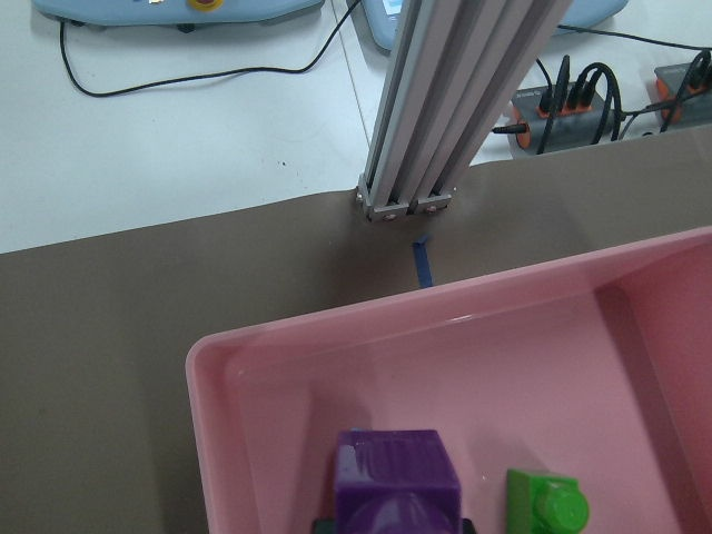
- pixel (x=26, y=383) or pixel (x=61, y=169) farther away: Pixel (x=61, y=169)
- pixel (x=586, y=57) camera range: 59.2 cm
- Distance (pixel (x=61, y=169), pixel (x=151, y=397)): 28.1 cm
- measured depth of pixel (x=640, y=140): 43.9 cm
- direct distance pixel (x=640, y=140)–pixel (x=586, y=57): 20.4 cm
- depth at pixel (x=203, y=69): 54.4 cm
